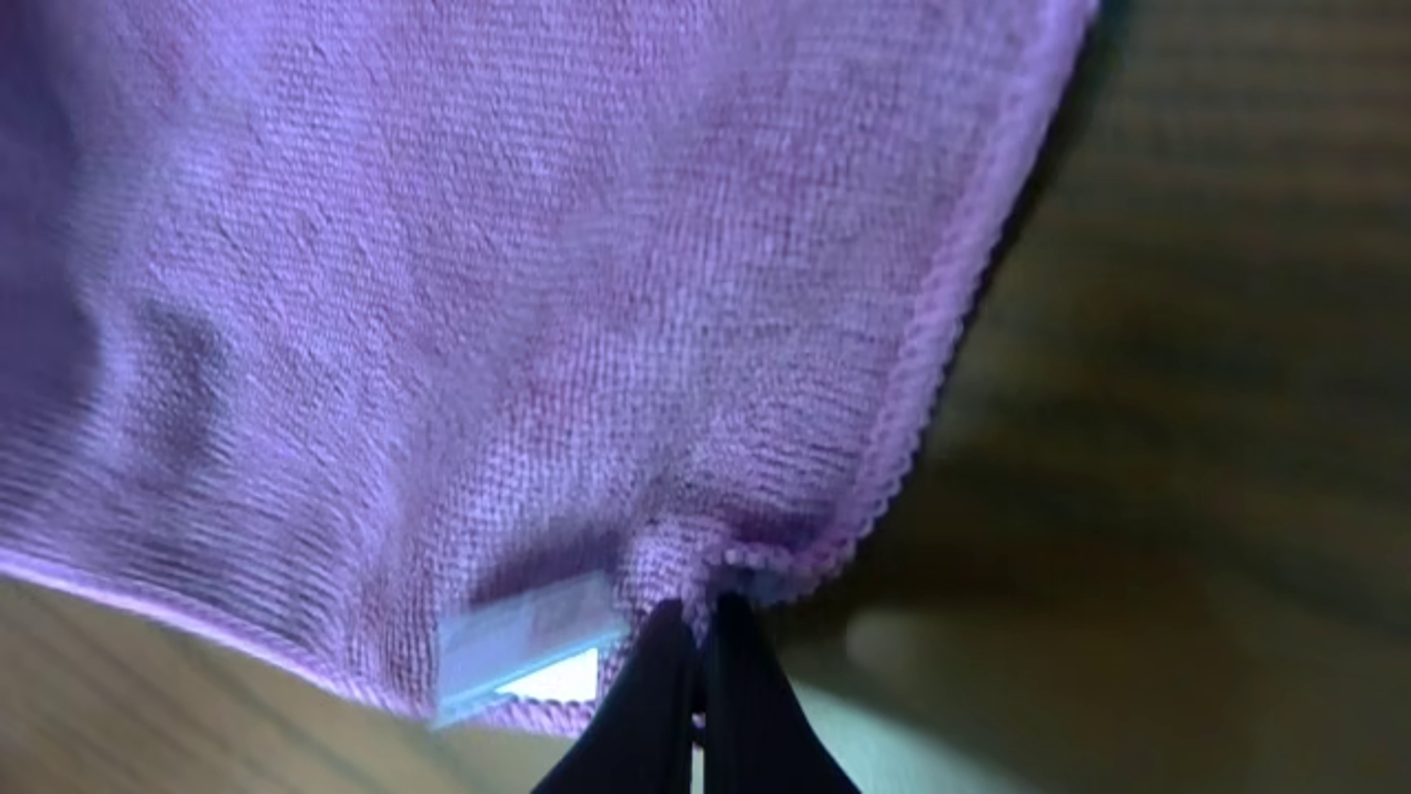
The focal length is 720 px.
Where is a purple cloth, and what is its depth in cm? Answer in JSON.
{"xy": [488, 274], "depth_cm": 10.1}
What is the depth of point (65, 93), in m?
0.130
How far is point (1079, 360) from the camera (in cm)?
7.5
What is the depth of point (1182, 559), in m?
0.074
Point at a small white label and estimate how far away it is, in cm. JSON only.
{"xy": [521, 647], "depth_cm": 10.2}
